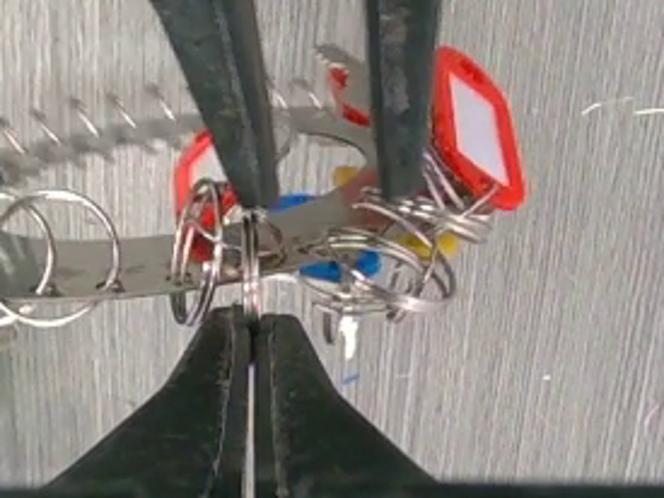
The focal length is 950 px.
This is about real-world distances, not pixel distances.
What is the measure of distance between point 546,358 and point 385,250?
0.281 meters

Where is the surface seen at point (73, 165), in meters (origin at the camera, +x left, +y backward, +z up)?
(0.101, -0.363, 0.033)

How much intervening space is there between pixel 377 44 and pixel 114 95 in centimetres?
25.5

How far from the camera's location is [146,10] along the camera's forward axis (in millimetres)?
345

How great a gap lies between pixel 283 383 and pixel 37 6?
274 millimetres

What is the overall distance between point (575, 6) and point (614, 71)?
31 mm

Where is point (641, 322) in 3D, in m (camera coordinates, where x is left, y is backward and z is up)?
(-0.132, -0.417, -0.031)

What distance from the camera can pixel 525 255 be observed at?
0.399 metres

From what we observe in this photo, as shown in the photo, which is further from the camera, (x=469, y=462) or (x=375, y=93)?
(x=469, y=462)

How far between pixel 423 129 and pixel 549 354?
1.002 ft

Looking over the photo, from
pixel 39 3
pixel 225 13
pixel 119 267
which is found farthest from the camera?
pixel 39 3

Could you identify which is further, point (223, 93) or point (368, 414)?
point (368, 414)

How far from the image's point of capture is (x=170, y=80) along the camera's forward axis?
1.168ft

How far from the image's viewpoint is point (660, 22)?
36.8cm

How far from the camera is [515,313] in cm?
40.9

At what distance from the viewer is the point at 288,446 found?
9.0 centimetres

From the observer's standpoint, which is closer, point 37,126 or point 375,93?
point 375,93

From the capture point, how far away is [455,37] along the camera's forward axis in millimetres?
362

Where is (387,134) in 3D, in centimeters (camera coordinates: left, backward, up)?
(-0.7, -13.1, 1.6)

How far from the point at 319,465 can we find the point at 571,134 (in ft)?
1.041

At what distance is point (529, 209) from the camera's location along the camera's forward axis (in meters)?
0.391

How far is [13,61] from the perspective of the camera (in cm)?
34.7

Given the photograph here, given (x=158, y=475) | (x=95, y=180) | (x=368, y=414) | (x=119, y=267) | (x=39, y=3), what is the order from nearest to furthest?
(x=158, y=475) < (x=119, y=267) < (x=39, y=3) < (x=95, y=180) < (x=368, y=414)
